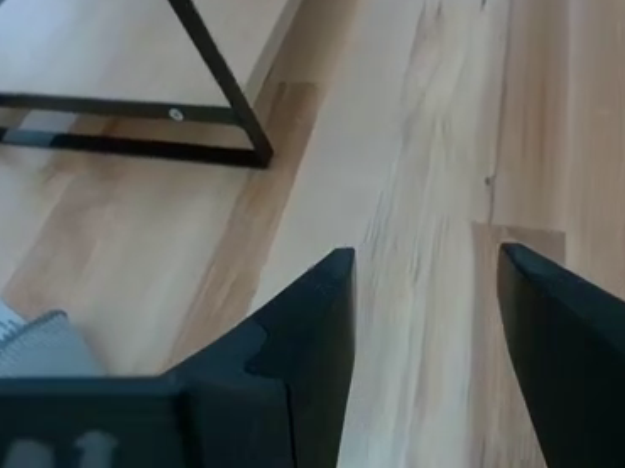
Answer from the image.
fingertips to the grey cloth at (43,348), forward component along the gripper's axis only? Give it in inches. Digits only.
3.2
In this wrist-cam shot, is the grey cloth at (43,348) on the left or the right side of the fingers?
left
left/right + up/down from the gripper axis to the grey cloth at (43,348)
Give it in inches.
5.5 to the left, 3.2 down
